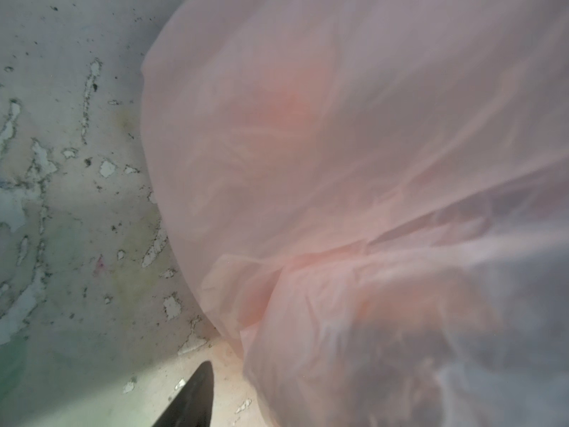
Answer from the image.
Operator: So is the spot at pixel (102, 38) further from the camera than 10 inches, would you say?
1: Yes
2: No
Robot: 2
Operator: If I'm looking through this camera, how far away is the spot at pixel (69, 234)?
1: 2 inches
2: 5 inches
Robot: 2
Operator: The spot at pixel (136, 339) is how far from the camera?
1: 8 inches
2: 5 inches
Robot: 2
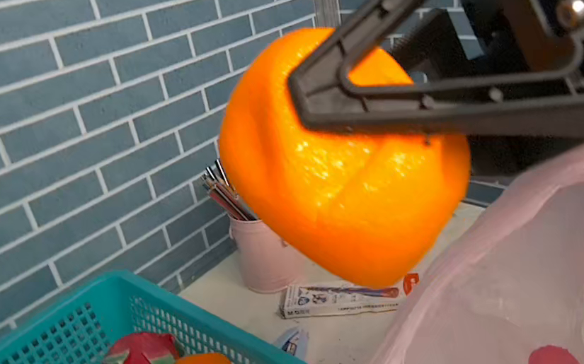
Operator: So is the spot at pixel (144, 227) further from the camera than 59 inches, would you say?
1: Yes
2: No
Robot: 2
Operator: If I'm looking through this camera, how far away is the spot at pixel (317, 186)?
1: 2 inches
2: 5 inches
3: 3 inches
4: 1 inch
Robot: 2
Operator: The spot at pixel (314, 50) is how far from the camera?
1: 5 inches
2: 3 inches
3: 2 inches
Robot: 1
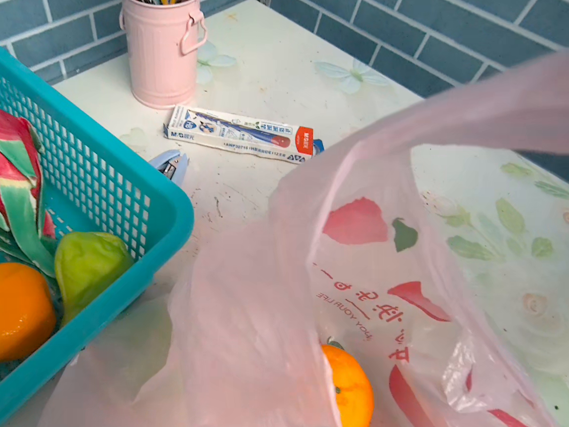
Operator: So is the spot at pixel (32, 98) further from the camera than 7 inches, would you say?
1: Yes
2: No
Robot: 1
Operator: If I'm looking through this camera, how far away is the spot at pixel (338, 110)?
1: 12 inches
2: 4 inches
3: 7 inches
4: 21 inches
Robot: 4
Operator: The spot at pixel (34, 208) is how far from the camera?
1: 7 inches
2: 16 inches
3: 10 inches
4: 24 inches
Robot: 3
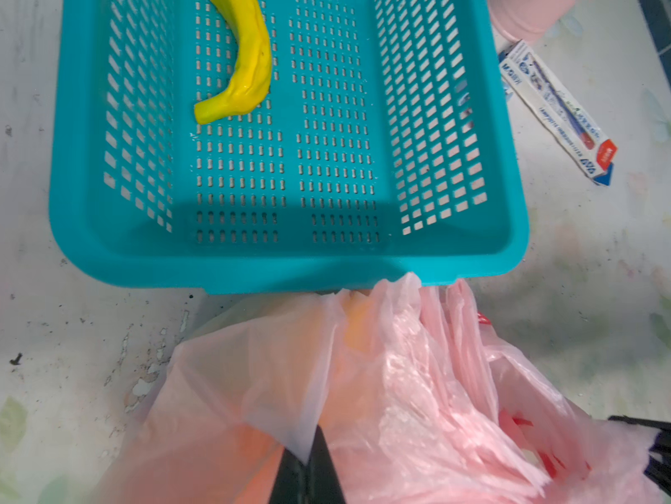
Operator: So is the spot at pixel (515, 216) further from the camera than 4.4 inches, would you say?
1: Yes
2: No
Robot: 1
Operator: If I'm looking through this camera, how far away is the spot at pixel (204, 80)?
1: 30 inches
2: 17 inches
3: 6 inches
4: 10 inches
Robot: 4
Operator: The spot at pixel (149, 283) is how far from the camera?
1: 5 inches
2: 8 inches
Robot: 1
